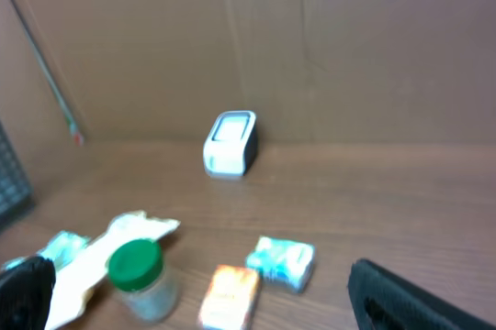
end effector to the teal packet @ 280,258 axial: 207 mm.
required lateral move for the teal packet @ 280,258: Right.
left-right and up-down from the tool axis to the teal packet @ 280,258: 86 mm to the right / 180 mm down.
